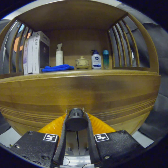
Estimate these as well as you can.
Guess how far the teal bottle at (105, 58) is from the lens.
18 inches

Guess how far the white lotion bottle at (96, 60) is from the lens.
17 inches

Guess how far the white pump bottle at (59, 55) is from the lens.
16 inches

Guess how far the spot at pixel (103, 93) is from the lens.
5 inches

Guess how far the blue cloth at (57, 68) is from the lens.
13 inches

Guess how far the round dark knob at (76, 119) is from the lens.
4 inches

